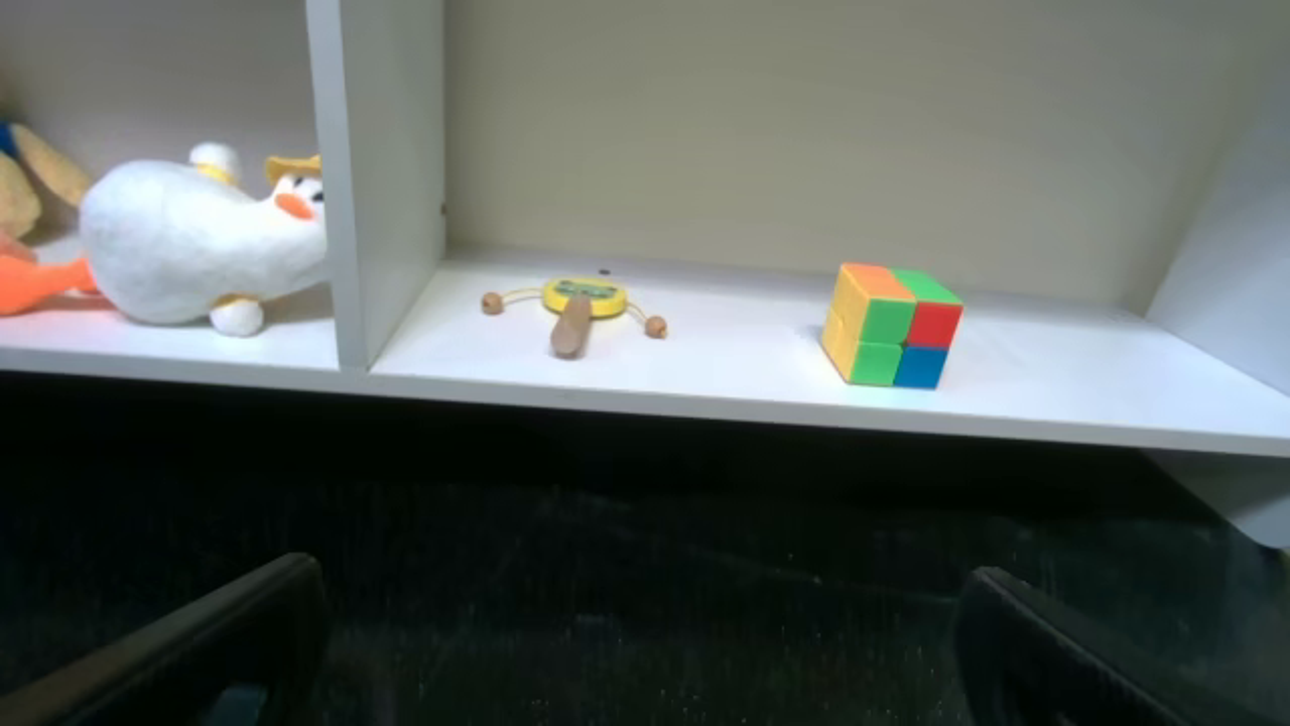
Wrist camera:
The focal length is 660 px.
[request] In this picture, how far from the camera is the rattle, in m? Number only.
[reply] 0.379
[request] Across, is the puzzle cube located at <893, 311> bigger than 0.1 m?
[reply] Nope.
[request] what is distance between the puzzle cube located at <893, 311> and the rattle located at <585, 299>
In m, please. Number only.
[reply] 0.166
